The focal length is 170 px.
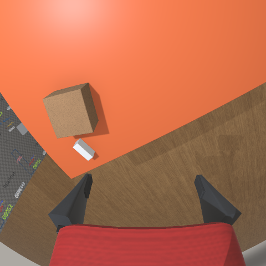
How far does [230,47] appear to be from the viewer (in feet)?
0.891

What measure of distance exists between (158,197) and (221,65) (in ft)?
4.740

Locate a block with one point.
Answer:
(83, 149)

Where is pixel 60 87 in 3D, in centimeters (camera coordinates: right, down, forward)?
(-14.6, -9.2, 31.4)

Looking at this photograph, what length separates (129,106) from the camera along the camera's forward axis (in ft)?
1.100

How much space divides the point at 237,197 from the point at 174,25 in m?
1.967

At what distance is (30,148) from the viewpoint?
2.470ft

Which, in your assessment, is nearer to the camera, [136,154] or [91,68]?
[91,68]

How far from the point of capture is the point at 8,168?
578 millimetres

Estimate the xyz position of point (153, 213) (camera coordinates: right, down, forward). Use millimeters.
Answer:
(221, 848, 1658)

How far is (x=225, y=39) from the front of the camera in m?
0.264

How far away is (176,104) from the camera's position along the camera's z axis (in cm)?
33.3

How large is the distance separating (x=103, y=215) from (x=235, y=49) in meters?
1.847

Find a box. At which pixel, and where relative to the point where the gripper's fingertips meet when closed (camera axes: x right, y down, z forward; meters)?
[71,111], offset (-0.116, -0.076, 0.148)

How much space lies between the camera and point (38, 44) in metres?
0.269

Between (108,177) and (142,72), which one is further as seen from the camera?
(108,177)

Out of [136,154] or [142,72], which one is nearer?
[142,72]

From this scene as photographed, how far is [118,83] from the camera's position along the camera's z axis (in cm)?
31.3

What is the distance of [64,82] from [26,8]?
0.613ft
